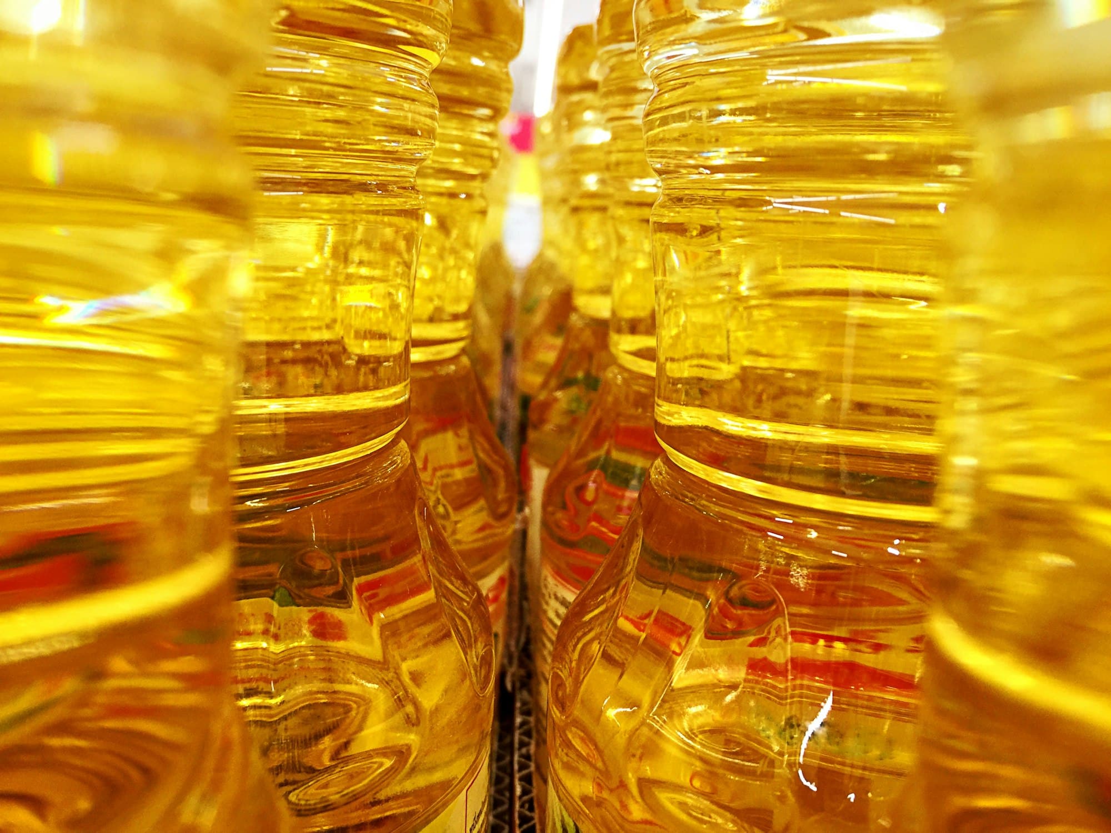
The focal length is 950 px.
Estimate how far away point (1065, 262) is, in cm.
12.6
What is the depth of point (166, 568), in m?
0.135
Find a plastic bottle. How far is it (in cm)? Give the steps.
Location: (584, 274)
Edges: (535, 630), (593, 30)
Span in the image = sqrt((593 - 535)^2 + (630 - 30)^2) = 603 px
True span ≈ 21.0 cm
Distance from the camera = focal length * true span / span in the image = 950 * 21.0 / 603 = 33.1 cm
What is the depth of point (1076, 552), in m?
0.129
